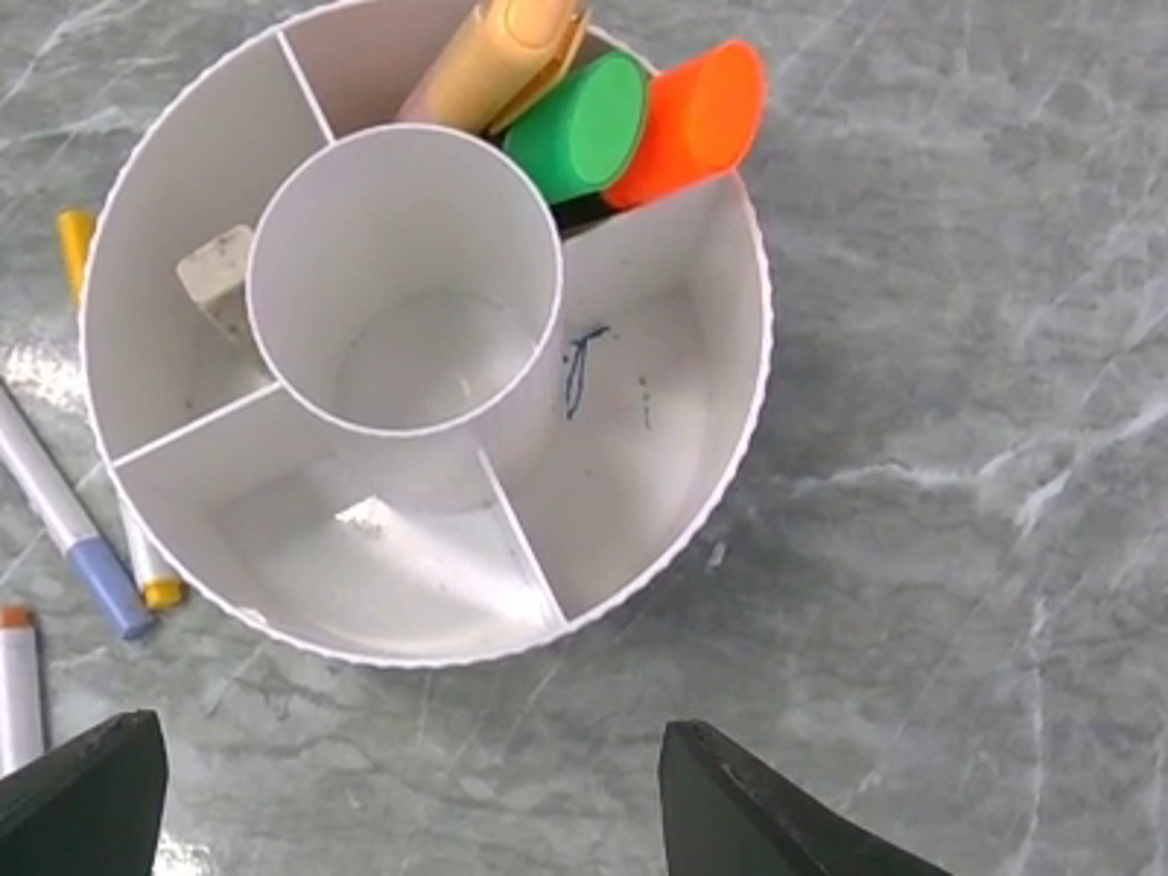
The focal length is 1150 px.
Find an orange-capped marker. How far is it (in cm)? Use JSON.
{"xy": [705, 103], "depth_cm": 21.8}
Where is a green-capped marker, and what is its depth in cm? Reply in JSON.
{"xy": [576, 141], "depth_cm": 21.6}
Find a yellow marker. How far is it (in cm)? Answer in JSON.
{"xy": [512, 51], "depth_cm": 20.6}
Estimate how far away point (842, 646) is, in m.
0.326
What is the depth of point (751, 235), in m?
0.239
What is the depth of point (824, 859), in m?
0.095
